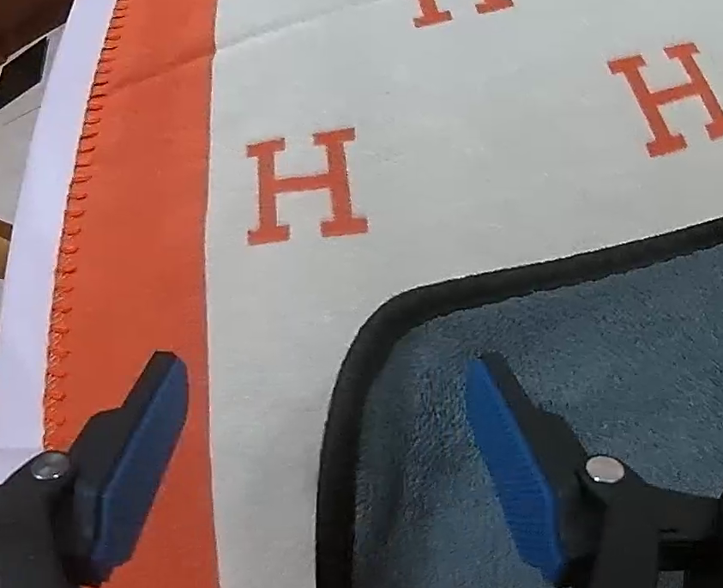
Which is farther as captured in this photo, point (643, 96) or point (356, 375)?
point (643, 96)

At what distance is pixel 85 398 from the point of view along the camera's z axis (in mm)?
188

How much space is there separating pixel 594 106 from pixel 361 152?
0.091 metres

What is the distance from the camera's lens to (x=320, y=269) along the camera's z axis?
0.181 m

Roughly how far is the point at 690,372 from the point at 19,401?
25.6 cm

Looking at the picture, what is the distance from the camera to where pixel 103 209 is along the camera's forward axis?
0.216 m

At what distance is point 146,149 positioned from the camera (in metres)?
0.220

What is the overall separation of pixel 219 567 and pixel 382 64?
20.0 centimetres

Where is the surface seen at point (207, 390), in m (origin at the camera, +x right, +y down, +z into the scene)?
(-0.053, 0.034, 0.177)

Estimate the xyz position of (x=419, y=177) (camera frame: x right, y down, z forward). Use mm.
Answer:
(21, -41, 182)

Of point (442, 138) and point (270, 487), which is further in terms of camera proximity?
point (442, 138)

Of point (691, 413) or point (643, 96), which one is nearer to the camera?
point (691, 413)

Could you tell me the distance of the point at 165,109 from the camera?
22.6 centimetres

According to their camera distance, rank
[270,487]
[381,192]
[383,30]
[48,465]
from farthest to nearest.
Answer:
[383,30] > [381,192] > [270,487] > [48,465]

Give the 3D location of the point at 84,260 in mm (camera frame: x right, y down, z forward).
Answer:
(-121, -12, 210)

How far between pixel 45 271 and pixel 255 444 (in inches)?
5.29

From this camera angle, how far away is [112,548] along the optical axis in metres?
0.065

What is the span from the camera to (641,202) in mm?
159

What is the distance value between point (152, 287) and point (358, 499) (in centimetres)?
11.9

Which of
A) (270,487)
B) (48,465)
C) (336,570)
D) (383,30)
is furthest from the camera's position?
(383,30)

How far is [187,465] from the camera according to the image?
0.170 m

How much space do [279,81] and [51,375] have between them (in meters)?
0.162

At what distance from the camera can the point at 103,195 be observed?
0.718 ft
